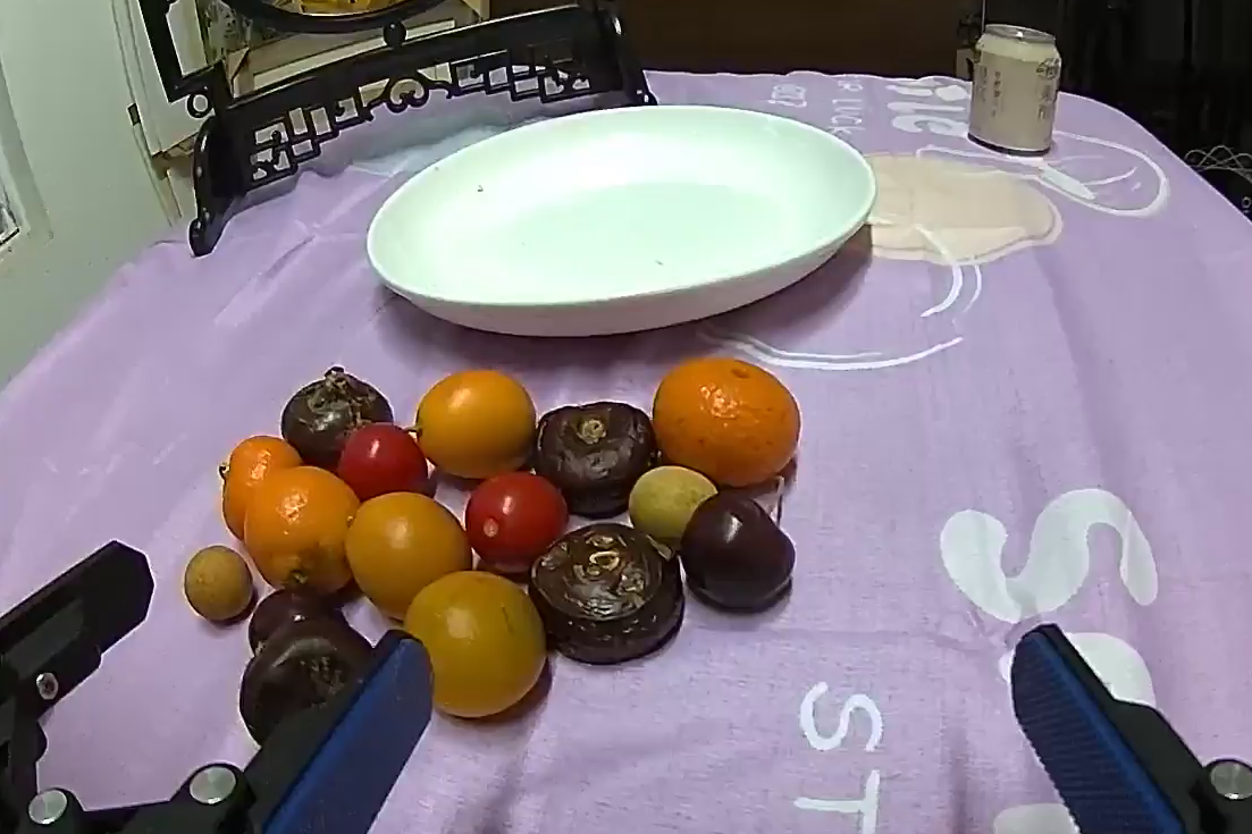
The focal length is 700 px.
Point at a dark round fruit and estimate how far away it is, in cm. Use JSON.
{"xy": [605, 588], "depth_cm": 17.4}
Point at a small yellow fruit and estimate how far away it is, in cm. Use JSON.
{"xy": [220, 588], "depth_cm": 17.7}
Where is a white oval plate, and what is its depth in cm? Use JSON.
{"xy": [655, 215], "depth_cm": 36.6}
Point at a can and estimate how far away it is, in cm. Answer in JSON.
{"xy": [1021, 66], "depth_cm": 40.8}
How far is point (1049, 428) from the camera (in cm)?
23.5
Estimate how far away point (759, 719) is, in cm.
16.5
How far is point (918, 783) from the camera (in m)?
0.15
